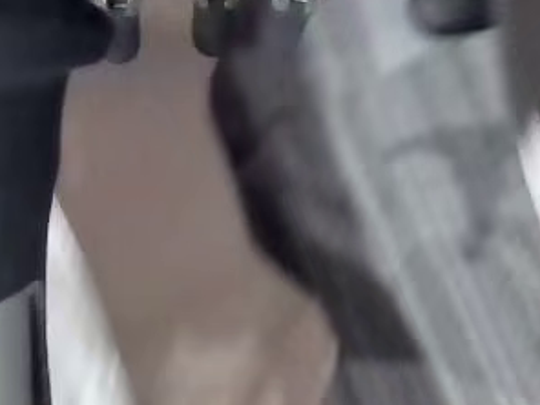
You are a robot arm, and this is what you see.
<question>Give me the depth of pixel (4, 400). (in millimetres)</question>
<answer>58 mm</answer>
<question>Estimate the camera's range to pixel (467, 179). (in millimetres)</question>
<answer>631 mm</answer>
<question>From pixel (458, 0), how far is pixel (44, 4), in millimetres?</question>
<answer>568 mm</answer>
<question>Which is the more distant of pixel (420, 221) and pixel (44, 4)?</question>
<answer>pixel (420, 221)</answer>
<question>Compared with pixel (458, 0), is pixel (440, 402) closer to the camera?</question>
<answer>no</answer>
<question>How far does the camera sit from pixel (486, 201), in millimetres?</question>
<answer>633 mm</answer>
